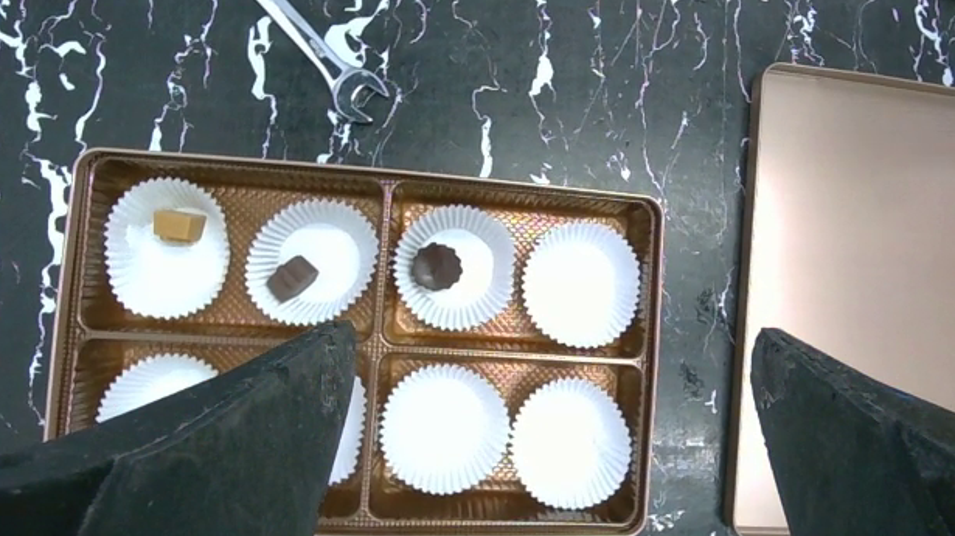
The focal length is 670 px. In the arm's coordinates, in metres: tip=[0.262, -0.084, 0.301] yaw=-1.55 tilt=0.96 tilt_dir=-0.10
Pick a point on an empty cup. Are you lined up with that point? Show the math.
Empty cup: pixel (581, 281)
Spot straight below the gripper: (482, 322)
Gap right in the picture ≈ 0.060 m
Gap up in the picture ≈ 0.025 m
Picture right, in the arm's axes = (cos(yaw), sin(yaw)) = (cos(-1.55), sin(-1.55)) = (0.021, -1.000)
Picture up, in the arm's axes = (-sin(yaw), cos(yaw)) = (1.000, 0.021)
Move = gap right · picture right + gap up · picture up = 0.060 · (0.021, -1.000) + 0.025 · (1.000, 0.021) = (0.026, -0.059) m
Goal = tip + move = (0.262, -0.084) + (0.026, -0.059) = (0.288, -0.143) m
Length of the move = √(0.026² + (-0.059)²) = 0.064 m
Lined up (within 0.02 m)? 0.064 ≥ 0.02, so no
